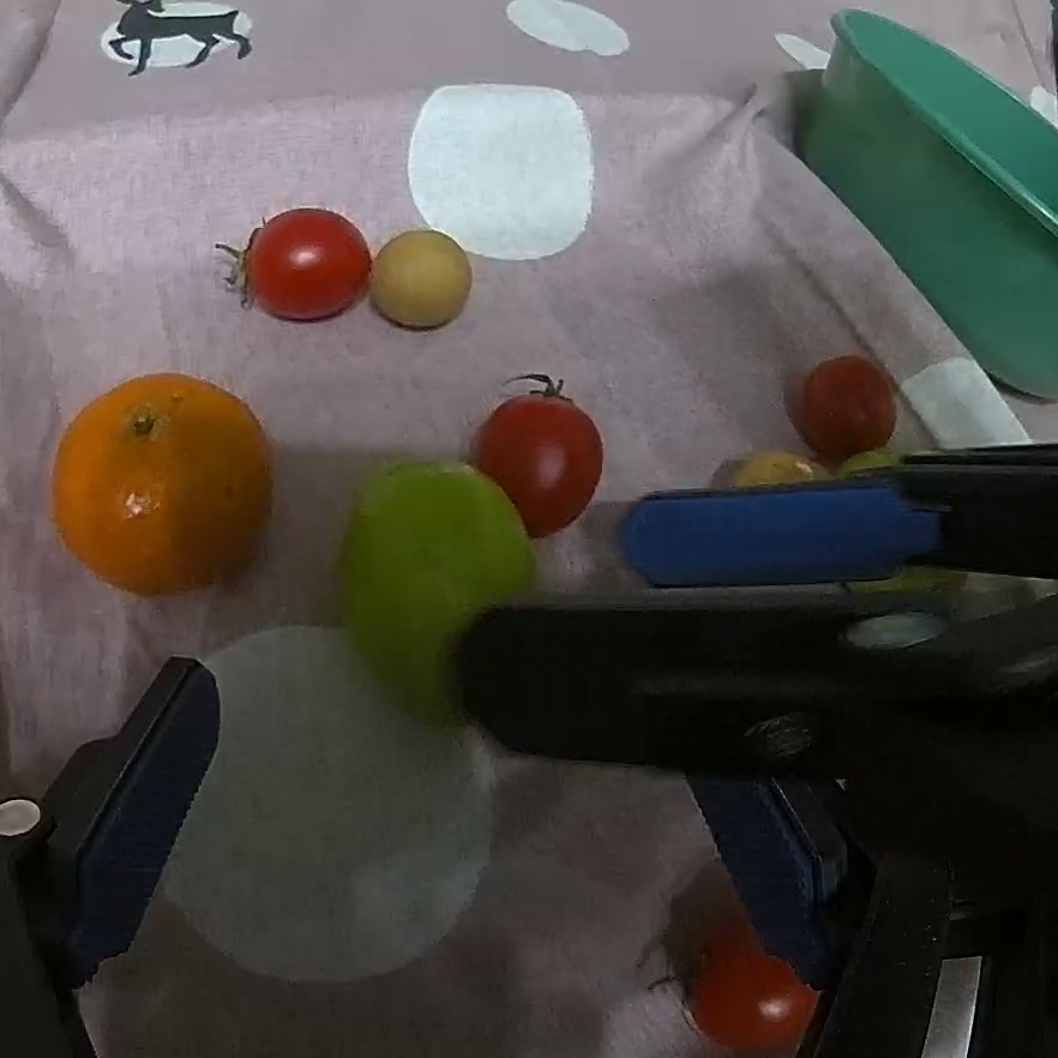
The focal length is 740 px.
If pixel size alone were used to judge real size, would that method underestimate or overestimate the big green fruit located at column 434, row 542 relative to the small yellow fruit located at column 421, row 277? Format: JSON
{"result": "overestimate"}
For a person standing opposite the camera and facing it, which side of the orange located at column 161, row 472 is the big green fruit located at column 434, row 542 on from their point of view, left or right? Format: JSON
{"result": "left"}
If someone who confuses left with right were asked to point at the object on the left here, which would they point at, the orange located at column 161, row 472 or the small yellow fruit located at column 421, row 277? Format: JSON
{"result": "the small yellow fruit"}
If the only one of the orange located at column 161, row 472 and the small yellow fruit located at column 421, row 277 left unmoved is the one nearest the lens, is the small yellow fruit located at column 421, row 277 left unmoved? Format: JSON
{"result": "no"}
